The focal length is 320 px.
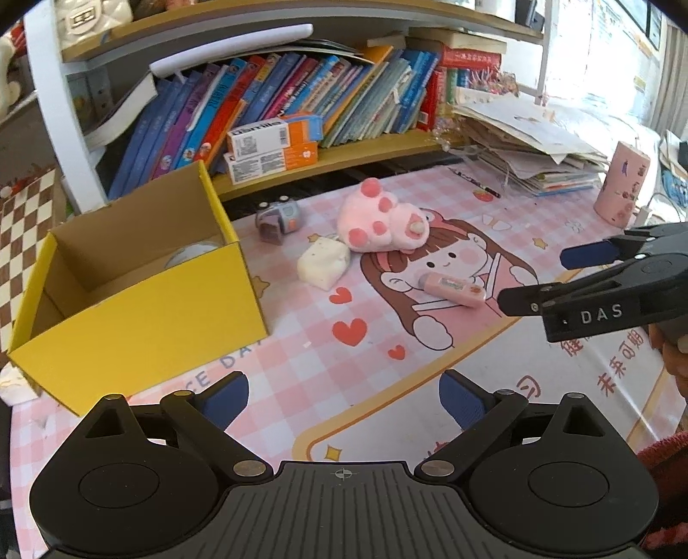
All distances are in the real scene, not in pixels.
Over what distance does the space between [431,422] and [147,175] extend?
1.706 ft

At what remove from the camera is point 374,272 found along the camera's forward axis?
37.3cm

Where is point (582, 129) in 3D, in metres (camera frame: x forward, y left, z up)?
(0.874, -0.930, 0.657)

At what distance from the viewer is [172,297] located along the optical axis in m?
0.223

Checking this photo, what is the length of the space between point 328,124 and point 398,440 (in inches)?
19.73

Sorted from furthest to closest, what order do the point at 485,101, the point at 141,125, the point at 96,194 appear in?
the point at 485,101 → the point at 141,125 → the point at 96,194

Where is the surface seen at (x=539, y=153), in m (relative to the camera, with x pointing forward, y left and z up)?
(0.482, -0.366, 0.271)

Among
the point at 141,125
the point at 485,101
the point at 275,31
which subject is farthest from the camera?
the point at 485,101

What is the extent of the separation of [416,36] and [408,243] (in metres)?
0.564

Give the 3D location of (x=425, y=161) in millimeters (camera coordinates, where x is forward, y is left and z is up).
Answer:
(682, -187, 314)

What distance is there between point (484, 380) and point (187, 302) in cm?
26.8

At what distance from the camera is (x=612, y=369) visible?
0.262 meters

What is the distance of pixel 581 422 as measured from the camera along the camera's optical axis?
0.070m

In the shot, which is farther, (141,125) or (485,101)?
(485,101)

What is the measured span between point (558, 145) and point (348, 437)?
1.761 feet

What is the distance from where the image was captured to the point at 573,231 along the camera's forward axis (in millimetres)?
438

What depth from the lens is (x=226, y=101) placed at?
40.7cm

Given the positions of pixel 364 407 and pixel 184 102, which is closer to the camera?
pixel 364 407

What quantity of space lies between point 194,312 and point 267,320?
0.096m

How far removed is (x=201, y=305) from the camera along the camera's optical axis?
24.4cm

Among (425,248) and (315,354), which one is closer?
(315,354)

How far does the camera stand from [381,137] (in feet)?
1.920

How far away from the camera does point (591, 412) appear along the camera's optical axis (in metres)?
0.069
